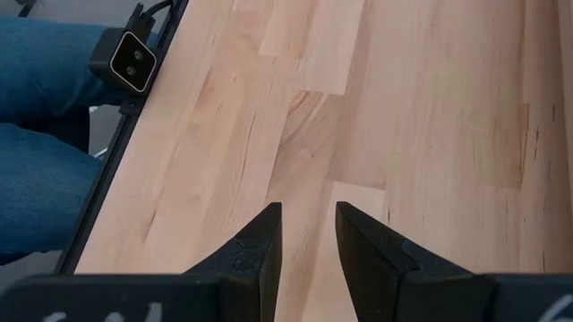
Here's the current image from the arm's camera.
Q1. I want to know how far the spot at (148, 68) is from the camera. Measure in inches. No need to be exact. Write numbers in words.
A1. eleven inches

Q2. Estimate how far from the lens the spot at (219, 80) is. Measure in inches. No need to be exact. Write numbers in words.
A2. eleven inches

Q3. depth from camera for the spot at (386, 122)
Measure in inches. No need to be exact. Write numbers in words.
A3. ten inches

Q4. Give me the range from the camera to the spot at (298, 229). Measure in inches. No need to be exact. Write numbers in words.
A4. nine inches

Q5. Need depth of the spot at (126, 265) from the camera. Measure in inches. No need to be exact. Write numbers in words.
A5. ten inches

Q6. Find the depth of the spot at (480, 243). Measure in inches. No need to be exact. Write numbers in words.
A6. eight inches

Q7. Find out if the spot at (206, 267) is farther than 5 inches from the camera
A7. no

